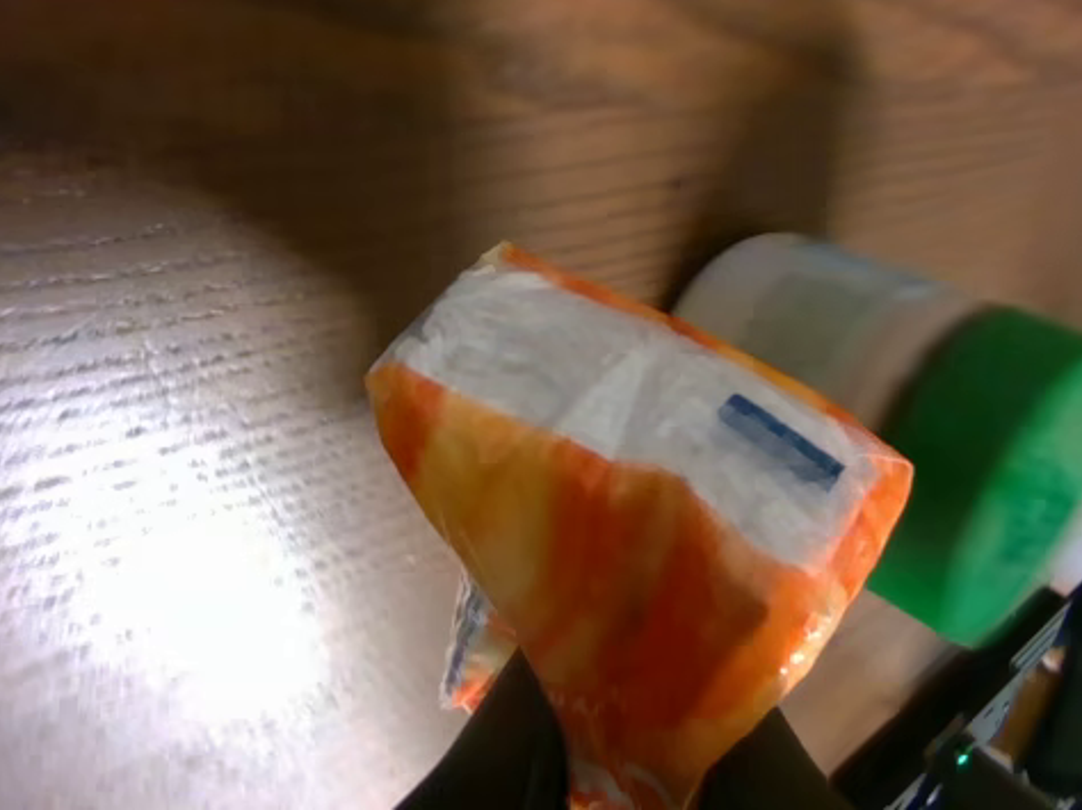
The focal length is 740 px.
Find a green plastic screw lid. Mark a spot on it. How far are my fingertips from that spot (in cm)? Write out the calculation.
Where the fingertips would meet: pixel (606, 662), depth ≈ 9.5 cm
Green plastic screw lid: pixel (1010, 418), depth ≈ 12.7 cm
Ahead = object depth - fingertip depth = 12.7 - 9.5 = 3.2 cm
Right of the fingertips ≈ 6.9 cm
Down from the fingertips ≈ -3.0 cm
Distance = √(ahead² + right² + down²) = √(3.2² + 6.9² + (-3.0)²) = 8.2 cm
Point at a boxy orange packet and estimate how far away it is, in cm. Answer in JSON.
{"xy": [660, 498], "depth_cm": 7.3}
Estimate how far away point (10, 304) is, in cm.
9.8
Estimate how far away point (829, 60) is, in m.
0.18
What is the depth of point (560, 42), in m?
0.13
